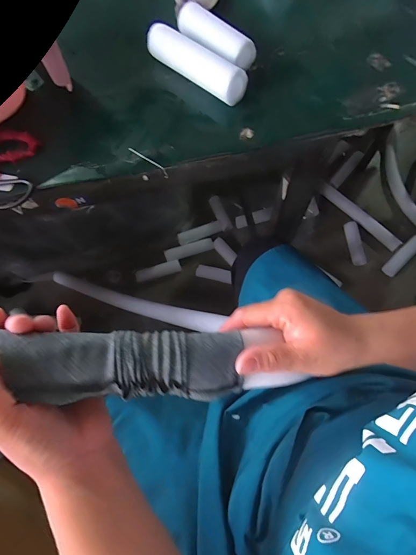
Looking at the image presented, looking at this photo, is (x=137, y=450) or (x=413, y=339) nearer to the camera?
(x=413, y=339)

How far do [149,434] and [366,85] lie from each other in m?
0.587

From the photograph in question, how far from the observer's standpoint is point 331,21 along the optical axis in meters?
0.491

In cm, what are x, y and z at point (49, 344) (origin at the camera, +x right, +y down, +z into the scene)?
(-10.8, 4.6, 21.2)

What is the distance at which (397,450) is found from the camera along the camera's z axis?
0.207 meters

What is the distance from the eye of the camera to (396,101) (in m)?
0.439

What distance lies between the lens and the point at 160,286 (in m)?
1.065

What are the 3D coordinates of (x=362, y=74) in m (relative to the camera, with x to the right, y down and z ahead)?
(0.234, -0.307, 0.471)

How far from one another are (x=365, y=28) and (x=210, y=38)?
9.81 inches

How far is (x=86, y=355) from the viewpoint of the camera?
21.6 cm

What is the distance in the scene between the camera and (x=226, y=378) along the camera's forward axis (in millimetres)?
243

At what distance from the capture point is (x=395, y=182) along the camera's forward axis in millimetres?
1171

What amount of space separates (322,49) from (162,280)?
78.0 cm

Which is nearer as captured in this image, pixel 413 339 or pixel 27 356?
pixel 27 356

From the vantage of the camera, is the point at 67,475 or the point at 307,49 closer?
the point at 67,475

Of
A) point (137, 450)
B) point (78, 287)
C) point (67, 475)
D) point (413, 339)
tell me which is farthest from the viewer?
point (78, 287)

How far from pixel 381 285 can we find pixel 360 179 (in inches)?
18.08

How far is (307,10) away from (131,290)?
831 mm

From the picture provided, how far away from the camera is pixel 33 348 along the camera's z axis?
20.7 cm

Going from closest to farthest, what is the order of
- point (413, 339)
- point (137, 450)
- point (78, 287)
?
point (413, 339)
point (137, 450)
point (78, 287)

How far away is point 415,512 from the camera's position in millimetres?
173

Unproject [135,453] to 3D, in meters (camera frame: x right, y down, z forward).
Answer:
(-0.096, 0.232, 0.413)

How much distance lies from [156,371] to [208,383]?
4.2 cm
